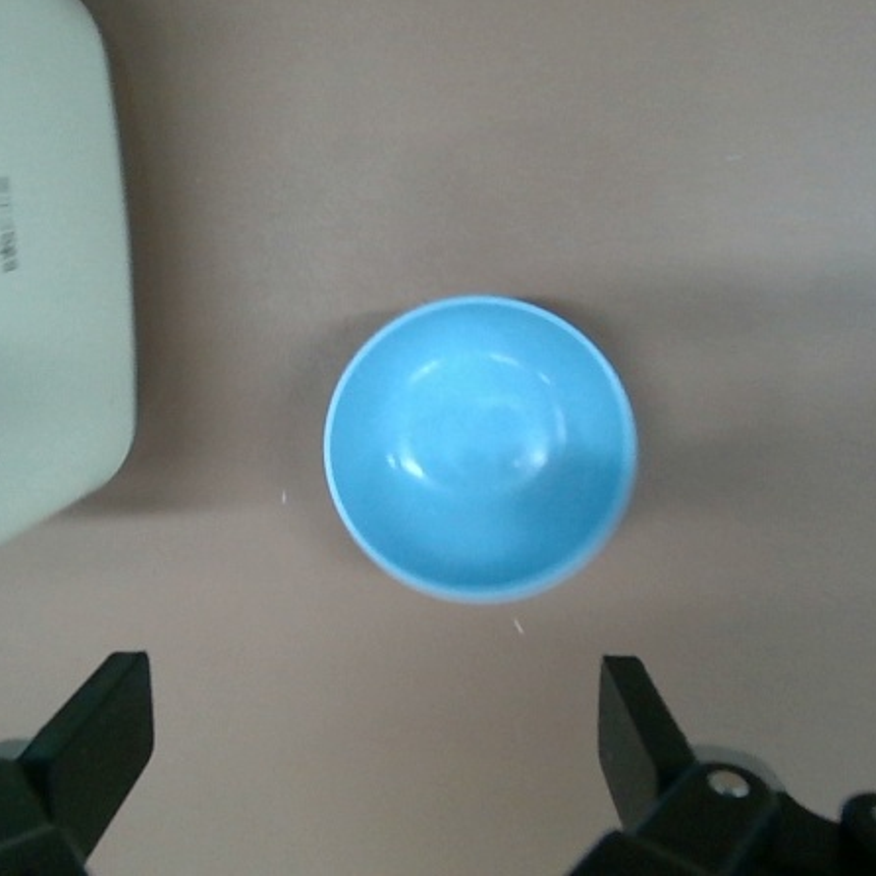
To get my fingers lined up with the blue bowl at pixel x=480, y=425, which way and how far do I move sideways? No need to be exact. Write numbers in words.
Right: thirty-seven millimetres

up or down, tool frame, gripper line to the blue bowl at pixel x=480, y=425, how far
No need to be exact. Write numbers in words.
Up: thirty-nine millimetres

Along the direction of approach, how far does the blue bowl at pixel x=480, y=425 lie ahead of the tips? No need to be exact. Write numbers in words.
Two hundred four millimetres

